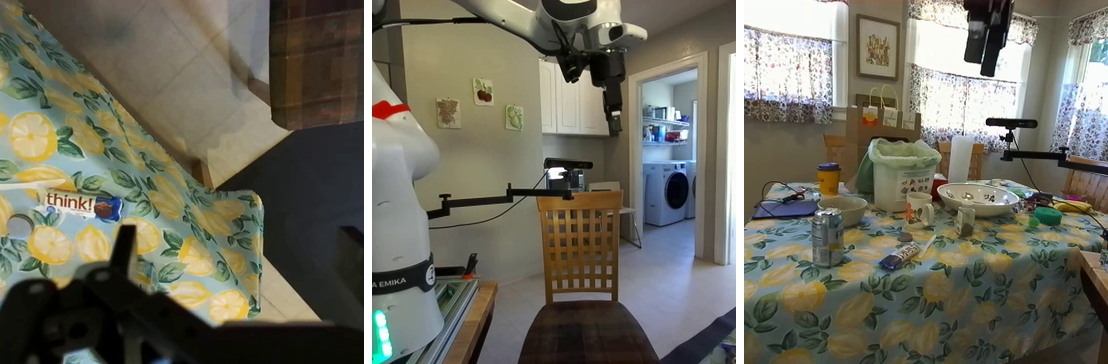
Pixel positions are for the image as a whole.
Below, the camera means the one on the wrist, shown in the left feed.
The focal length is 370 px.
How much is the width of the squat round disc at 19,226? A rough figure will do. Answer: 41 millimetres.
